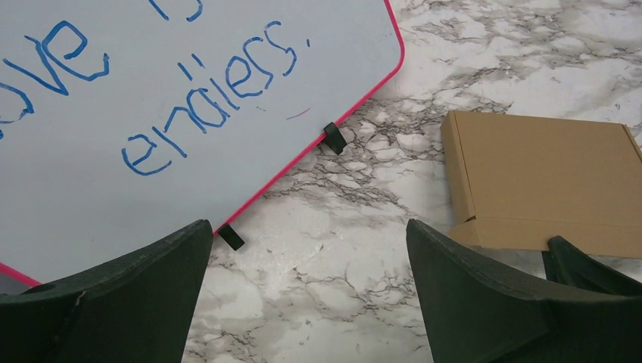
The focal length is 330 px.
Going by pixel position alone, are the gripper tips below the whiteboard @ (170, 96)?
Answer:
Yep.
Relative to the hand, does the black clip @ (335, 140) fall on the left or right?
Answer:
I'd say right.
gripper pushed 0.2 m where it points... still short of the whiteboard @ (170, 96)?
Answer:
nope
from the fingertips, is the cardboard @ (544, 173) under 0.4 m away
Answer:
yep
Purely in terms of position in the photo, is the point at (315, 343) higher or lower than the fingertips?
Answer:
The point at (315, 343) is lower in the photo.
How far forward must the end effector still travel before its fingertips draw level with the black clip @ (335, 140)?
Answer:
Looks like 18.3 cm.
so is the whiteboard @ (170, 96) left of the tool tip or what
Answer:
yep
